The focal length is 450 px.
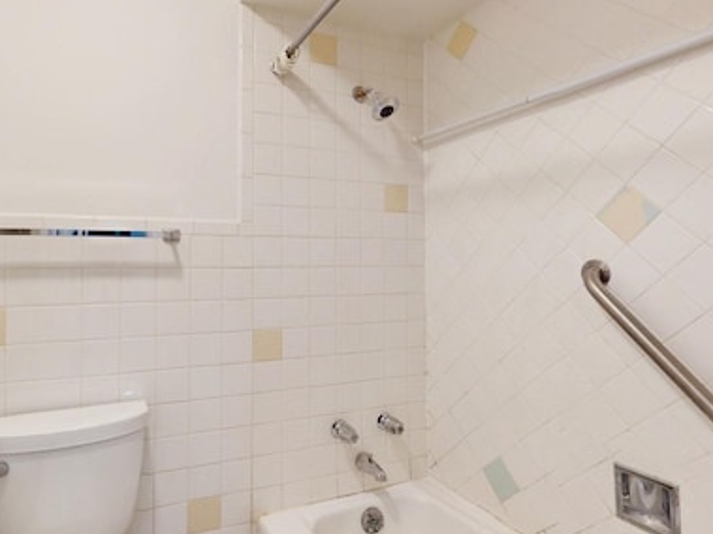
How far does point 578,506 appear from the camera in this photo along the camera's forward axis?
1.33 metres

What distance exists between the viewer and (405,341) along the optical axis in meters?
1.72

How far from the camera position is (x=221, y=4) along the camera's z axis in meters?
1.35

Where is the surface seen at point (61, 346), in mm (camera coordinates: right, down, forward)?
(-808, 220, 1106)

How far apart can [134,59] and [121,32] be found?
0.08m

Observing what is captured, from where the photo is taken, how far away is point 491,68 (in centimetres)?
153

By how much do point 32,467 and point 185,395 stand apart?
0.43 metres

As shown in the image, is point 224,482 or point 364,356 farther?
point 364,356

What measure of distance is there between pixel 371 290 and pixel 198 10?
3.57ft

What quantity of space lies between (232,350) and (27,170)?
30.8 inches

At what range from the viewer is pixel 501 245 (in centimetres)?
151

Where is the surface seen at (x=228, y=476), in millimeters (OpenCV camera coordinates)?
(-406, 645, 1363)

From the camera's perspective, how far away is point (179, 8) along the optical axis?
1.28 m

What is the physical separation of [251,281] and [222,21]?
2.75 feet

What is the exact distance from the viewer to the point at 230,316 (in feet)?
4.47

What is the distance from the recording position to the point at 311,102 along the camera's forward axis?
1.50m

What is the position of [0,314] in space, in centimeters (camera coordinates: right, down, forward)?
(-93, 13, 103)

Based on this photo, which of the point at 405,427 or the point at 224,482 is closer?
the point at 224,482

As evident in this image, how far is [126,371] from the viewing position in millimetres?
1199

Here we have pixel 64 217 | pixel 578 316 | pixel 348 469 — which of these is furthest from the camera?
pixel 348 469

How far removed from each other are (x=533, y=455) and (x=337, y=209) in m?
0.93

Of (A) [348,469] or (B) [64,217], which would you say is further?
(A) [348,469]

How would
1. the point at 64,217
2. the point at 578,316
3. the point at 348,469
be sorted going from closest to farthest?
the point at 64,217 < the point at 578,316 < the point at 348,469
